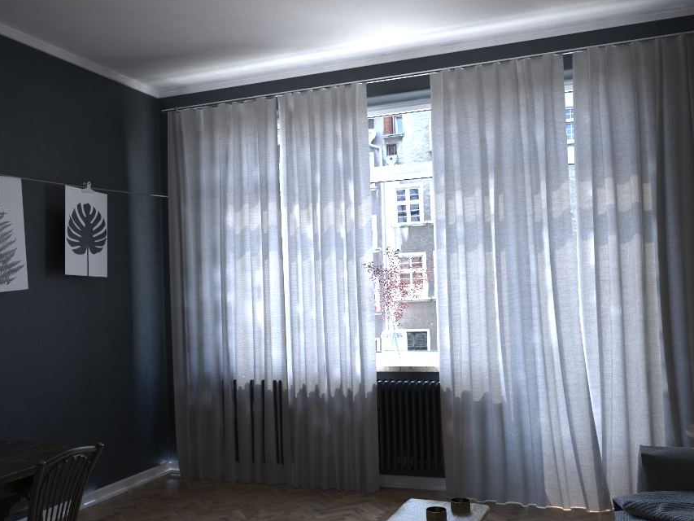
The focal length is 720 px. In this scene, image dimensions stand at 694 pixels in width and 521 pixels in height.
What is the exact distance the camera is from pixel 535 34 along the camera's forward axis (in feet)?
15.5

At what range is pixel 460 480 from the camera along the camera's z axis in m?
4.62

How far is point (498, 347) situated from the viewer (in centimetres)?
457

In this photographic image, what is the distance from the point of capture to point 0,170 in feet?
13.8

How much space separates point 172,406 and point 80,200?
6.01 feet

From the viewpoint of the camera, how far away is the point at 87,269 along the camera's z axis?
471cm

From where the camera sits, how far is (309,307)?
501 centimetres

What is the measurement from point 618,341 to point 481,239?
103 cm

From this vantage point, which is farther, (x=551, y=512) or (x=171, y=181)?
(x=171, y=181)

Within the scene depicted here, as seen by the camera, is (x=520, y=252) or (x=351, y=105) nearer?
(x=520, y=252)

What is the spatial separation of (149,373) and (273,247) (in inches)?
54.6

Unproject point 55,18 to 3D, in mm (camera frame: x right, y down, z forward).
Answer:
(-1693, -1406, 4205)

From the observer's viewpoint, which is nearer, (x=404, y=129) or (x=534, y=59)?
(x=534, y=59)

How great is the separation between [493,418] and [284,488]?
5.13 feet

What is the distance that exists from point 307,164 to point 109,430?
2.31 meters

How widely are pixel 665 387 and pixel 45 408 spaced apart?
12.3 ft

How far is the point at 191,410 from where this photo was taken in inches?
212

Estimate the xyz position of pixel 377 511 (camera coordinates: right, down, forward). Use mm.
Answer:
(190, 1540, 4390)

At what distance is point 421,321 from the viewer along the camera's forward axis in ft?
16.9

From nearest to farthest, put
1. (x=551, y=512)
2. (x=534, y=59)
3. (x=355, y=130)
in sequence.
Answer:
(x=551, y=512), (x=534, y=59), (x=355, y=130)

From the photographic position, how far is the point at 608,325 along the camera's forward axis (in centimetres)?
431

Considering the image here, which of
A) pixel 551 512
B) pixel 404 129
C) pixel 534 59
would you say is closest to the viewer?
pixel 551 512

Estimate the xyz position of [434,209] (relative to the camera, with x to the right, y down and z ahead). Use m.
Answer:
(0.58, -0.33, 4.75)
